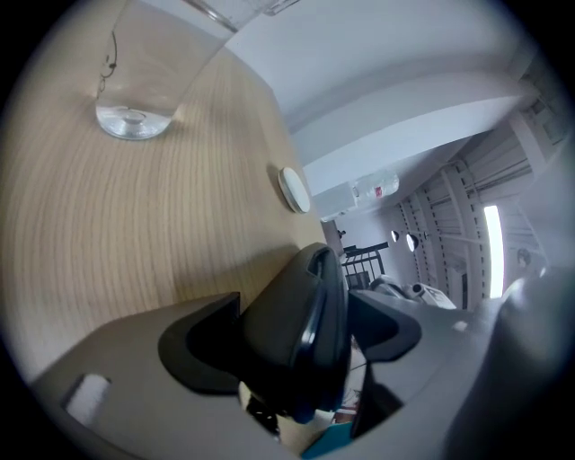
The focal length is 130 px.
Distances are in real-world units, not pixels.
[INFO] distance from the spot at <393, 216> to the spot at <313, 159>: 431.8 cm
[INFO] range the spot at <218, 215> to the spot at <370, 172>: 116.4 cm
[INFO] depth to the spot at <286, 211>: 21.4 cm
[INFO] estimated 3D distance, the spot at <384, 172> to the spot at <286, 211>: 125.9 cm
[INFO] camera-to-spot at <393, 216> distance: 362.8 cm
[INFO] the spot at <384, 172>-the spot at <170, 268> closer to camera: the spot at <170, 268>
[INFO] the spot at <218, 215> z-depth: 11.0 cm
